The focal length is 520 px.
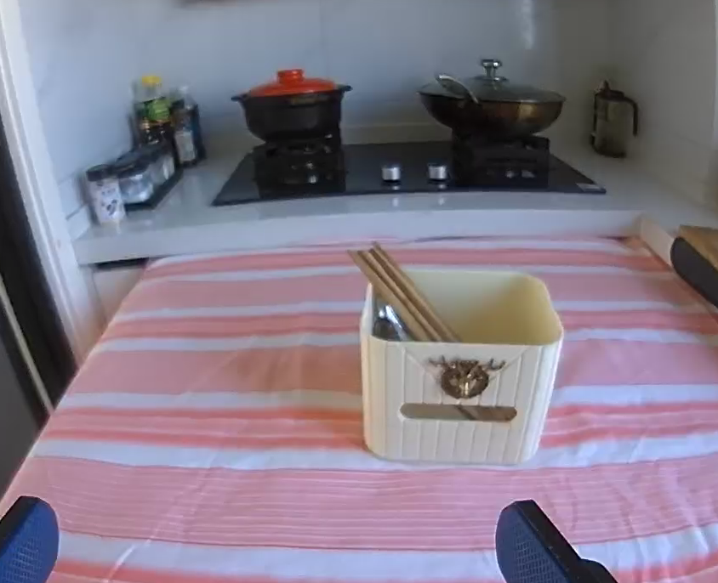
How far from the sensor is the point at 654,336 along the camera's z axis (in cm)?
59.6

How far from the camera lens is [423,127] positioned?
1.342m

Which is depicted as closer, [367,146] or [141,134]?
[141,134]

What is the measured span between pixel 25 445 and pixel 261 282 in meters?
0.759

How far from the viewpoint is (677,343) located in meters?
0.581

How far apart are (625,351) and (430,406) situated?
30.7 cm

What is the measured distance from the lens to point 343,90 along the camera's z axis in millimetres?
1046

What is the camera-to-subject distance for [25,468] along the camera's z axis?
426mm

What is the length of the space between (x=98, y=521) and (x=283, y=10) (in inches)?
48.57

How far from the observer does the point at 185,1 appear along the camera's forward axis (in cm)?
116.1

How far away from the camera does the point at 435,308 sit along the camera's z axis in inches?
19.56

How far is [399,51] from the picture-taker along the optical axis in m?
1.259

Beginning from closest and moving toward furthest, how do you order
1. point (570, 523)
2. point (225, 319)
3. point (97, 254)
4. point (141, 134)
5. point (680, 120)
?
point (570, 523) < point (225, 319) < point (97, 254) < point (680, 120) < point (141, 134)

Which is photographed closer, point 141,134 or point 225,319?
point 225,319

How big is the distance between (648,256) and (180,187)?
0.932 m

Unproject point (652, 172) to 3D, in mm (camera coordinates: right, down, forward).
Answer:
(720, -302, 1118)

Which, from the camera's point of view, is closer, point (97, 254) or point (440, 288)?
point (440, 288)

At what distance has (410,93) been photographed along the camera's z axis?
1310 mm

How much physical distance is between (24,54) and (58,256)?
36.3cm

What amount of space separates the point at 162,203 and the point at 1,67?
1.427 feet

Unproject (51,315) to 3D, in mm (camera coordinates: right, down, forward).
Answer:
(-548, 33, 827)

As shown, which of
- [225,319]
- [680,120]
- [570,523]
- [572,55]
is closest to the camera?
[570,523]

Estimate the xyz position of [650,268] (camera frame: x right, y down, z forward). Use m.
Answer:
(0.478, -0.049, 0.766)
